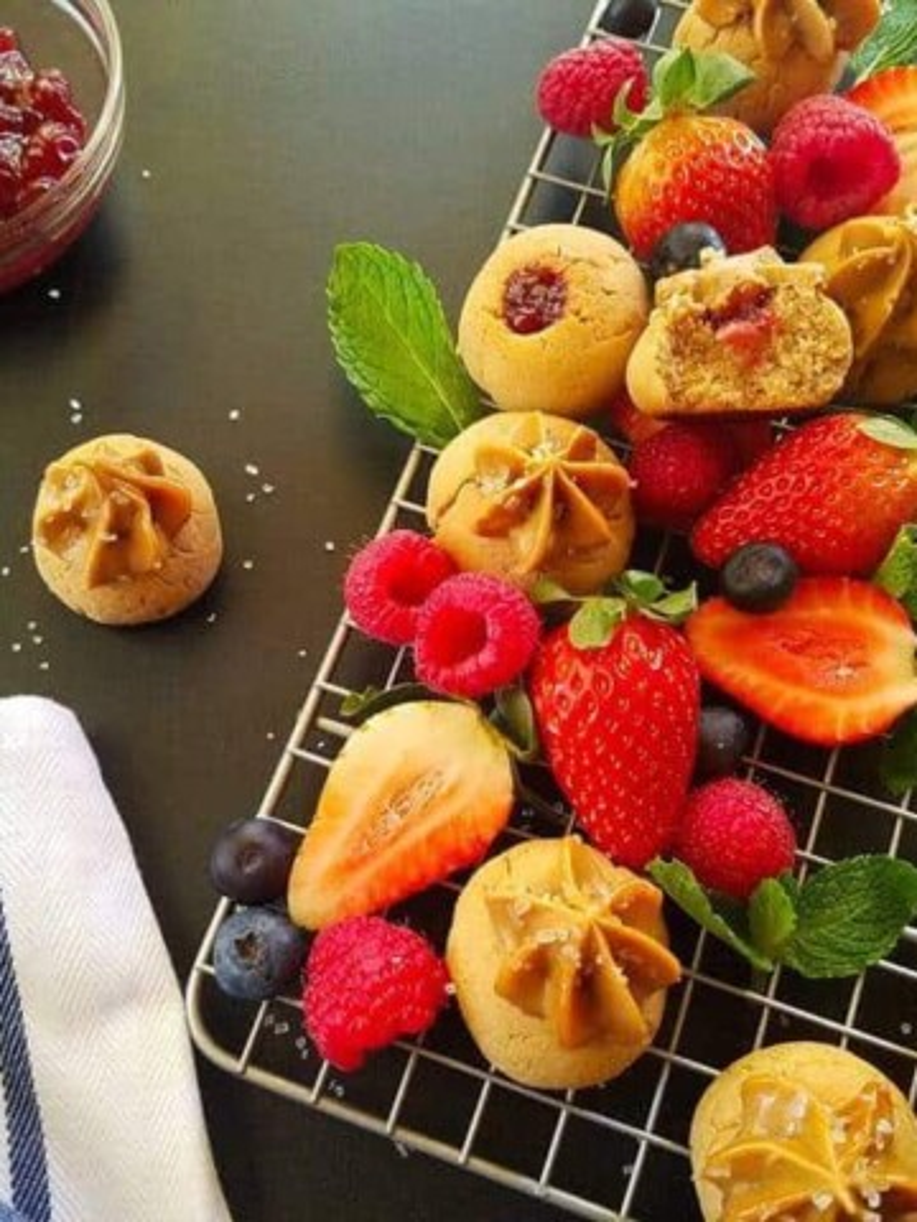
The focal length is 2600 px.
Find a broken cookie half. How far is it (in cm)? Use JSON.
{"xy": [742, 342], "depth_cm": 43.6}
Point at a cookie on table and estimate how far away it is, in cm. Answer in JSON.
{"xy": [559, 963], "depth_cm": 40.5}
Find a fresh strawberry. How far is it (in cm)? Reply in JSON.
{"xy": [620, 731], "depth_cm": 42.5}
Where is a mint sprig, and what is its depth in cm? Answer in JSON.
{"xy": [398, 344], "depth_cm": 46.9}
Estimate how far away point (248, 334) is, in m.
0.501
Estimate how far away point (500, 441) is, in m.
0.441
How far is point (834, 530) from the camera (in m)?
0.441
